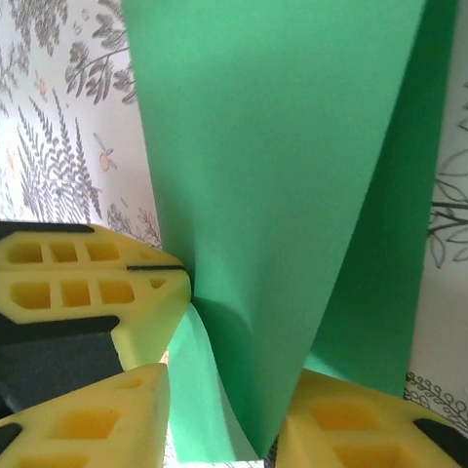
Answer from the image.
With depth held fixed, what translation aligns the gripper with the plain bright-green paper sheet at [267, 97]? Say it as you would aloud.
one centimetre to the right, six centimetres up

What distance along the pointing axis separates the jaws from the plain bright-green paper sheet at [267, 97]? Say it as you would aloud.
two centimetres

